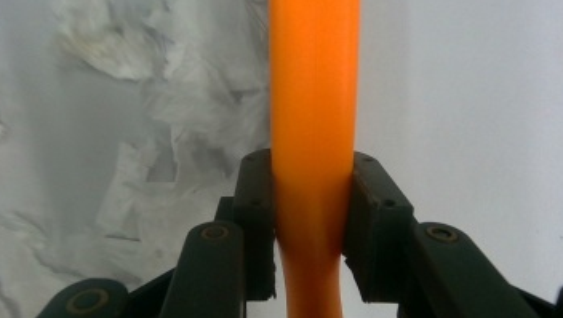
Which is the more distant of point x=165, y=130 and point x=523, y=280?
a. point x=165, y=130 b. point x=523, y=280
b
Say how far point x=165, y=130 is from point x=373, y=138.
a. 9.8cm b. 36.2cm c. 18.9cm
a
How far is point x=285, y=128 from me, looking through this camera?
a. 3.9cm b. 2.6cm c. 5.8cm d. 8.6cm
d
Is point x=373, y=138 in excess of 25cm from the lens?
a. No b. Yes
a
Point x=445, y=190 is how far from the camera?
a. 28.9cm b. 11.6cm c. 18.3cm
c
